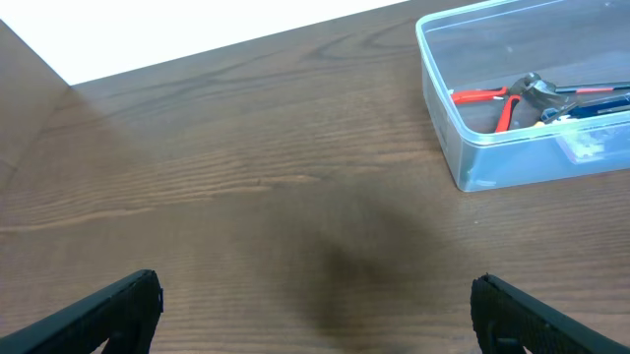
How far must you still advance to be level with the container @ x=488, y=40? ~33.8cm
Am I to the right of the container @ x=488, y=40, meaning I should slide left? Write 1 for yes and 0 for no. 0
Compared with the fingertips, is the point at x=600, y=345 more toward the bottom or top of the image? bottom
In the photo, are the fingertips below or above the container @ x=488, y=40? below
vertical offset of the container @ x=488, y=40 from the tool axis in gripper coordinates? 5.3cm up
